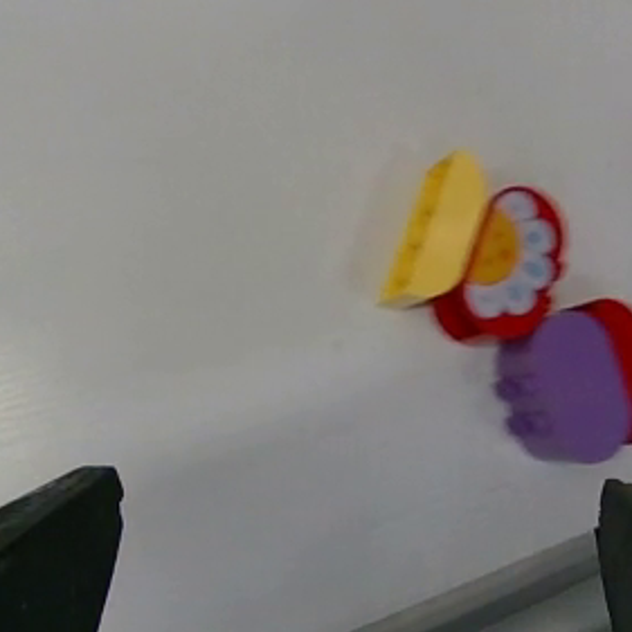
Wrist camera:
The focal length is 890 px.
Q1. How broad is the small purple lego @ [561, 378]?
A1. About 1.9 in

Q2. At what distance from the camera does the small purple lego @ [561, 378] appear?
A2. About 14.0 in

